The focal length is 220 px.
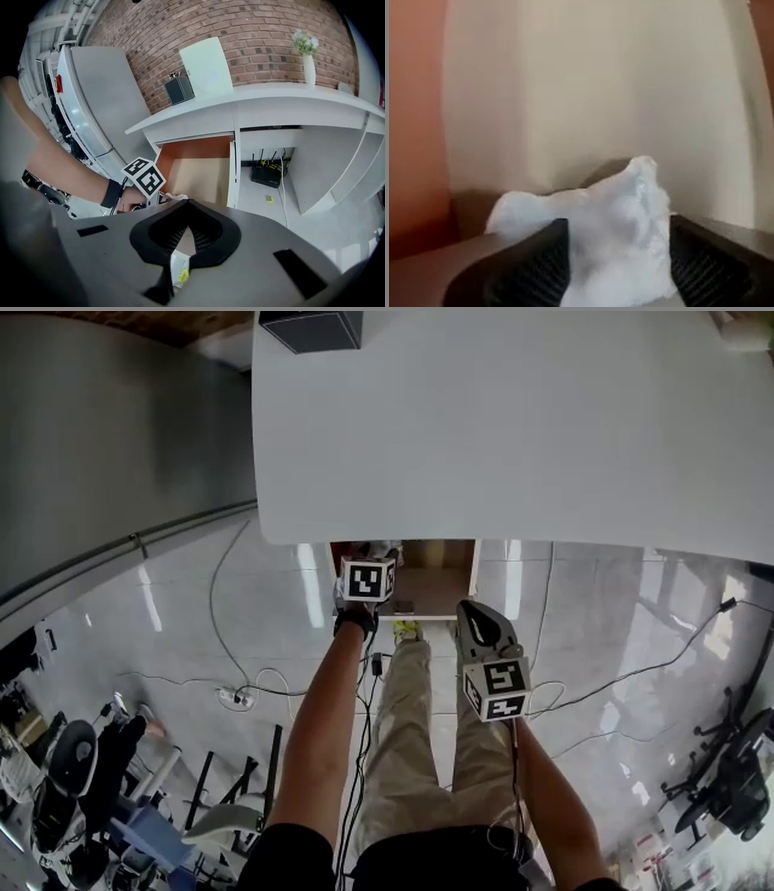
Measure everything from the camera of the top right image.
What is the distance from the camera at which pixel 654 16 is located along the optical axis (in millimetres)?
137

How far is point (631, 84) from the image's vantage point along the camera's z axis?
0.139 meters

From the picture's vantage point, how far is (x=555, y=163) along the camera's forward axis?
5.44 inches

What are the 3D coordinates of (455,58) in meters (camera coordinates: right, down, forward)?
(-0.085, -0.060, 0.126)

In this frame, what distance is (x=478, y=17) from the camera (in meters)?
0.125

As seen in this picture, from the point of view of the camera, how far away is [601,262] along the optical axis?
0.350ft

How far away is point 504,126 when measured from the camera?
13.3 cm

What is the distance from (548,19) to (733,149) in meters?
0.175

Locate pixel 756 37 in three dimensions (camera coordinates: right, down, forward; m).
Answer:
(0.169, -0.109, 0.149)

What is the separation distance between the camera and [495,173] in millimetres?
135

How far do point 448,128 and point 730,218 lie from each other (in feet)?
0.727

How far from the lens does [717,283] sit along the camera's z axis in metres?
0.065

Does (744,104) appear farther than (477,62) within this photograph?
Yes

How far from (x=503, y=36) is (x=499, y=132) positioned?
63 mm

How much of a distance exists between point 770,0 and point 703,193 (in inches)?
7.61

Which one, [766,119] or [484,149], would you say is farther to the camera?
[766,119]

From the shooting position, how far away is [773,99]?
0.151m

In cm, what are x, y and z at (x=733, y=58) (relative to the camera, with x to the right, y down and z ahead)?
(13.0, -8.0, 14.6)

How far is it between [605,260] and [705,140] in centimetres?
11.2

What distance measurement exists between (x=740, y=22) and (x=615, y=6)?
0.126m
